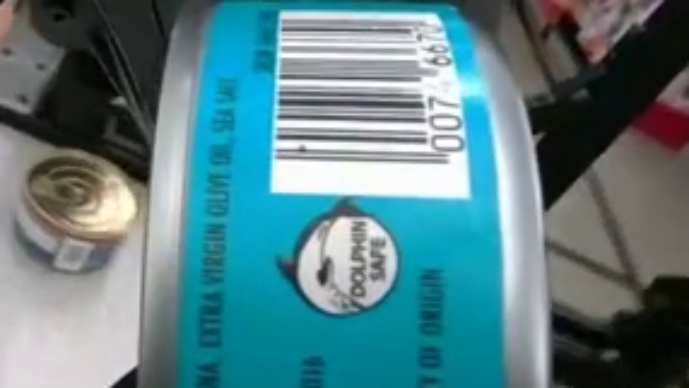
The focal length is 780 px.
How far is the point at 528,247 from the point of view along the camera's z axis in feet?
0.229

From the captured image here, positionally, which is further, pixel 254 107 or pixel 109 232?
pixel 109 232

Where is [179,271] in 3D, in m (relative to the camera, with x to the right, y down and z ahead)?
(-0.014, 0.007, 0.066)

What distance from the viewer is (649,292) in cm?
85.0

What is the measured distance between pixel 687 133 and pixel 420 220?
521.5 cm

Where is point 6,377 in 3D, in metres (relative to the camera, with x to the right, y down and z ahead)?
(-0.207, 0.112, 0.448)

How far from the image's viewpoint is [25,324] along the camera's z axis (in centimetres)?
48.4

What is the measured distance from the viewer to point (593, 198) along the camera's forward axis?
12.607 feet

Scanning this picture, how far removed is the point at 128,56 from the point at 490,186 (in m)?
0.081

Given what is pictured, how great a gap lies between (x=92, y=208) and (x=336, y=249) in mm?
502

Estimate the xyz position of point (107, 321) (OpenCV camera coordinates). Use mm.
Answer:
(-166, 89, 525)

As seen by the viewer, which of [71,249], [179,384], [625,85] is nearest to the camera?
[179,384]

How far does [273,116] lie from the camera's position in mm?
74

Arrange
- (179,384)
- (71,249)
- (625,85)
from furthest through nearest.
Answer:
(625,85)
(71,249)
(179,384)

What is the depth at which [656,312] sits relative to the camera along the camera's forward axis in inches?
32.66

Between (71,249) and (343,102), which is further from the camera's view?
(71,249)

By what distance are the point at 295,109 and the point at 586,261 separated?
338.1cm

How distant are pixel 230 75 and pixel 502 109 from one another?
1.03 inches

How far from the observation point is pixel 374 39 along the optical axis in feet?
0.270

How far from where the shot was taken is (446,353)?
67 mm

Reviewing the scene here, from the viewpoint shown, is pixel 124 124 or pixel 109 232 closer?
pixel 109 232

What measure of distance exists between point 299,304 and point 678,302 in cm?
81.4

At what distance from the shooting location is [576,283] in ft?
10.287
